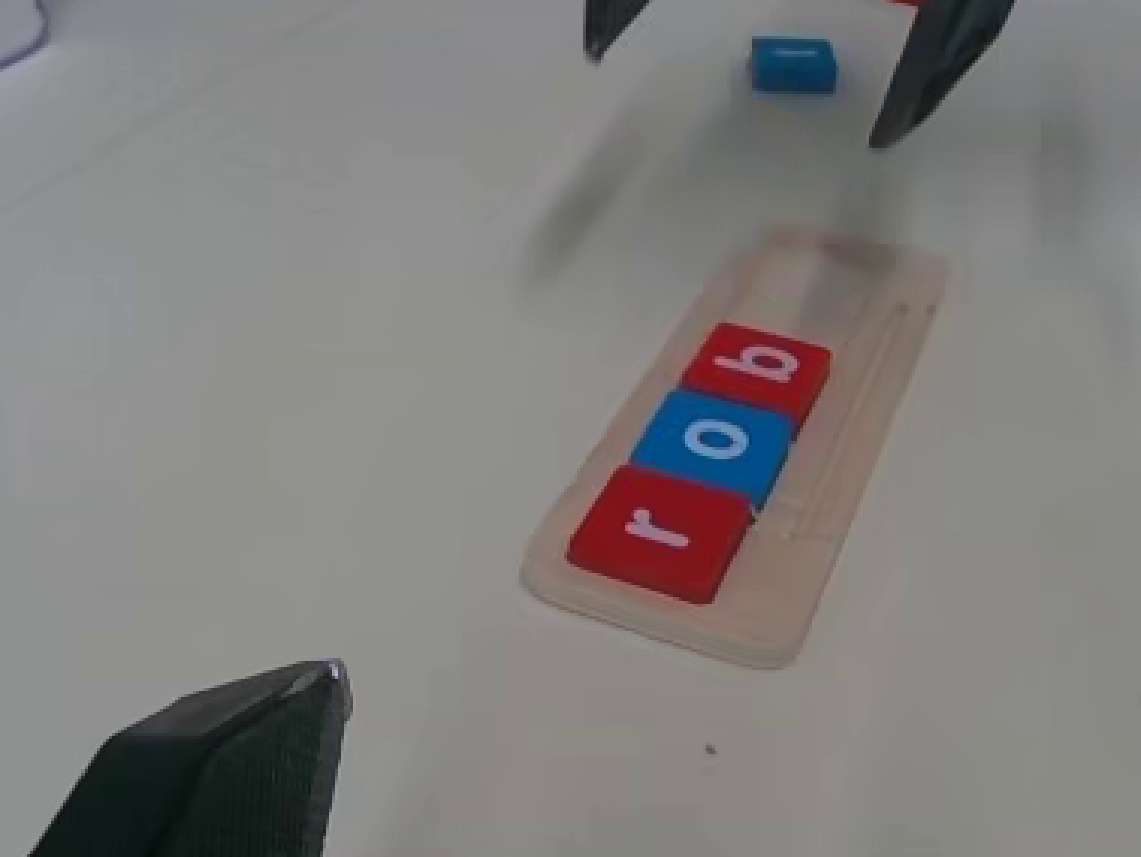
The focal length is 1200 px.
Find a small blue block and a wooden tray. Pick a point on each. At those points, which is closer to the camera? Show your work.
Small blue block: at (798, 67), depth ≈ 43.5 cm
Wooden tray: at (858, 297), depth ≈ 34.3 cm
Compare the depths: 34.3 < 43.5
Answer: wooden tray
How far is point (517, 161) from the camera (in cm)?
39.0
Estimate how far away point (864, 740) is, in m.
0.23
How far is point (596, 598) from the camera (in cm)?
24.9
